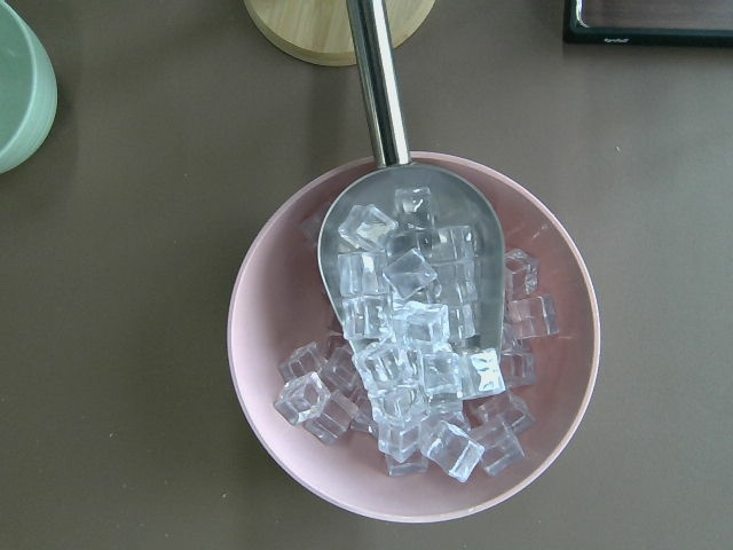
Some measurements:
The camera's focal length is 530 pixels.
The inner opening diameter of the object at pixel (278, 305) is 7 in.
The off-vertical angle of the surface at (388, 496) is 13 degrees.
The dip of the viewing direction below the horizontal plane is 85 degrees.
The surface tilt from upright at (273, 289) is 15 degrees.
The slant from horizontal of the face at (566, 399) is 80 degrees.
